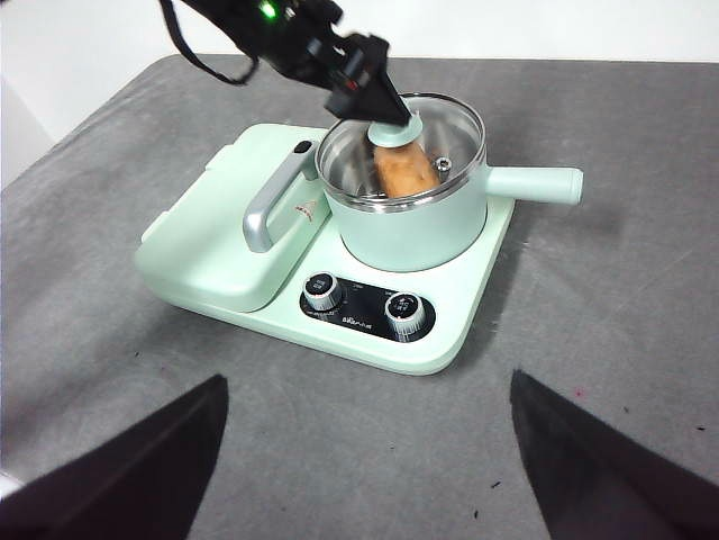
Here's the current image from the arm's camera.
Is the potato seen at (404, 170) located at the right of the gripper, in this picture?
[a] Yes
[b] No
[a]
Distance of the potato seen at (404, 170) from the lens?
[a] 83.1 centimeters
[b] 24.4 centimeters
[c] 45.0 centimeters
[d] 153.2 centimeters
[c]
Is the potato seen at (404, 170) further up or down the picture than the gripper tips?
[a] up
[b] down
[a]
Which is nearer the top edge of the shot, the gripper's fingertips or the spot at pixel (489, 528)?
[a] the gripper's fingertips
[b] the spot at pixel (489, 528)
[a]
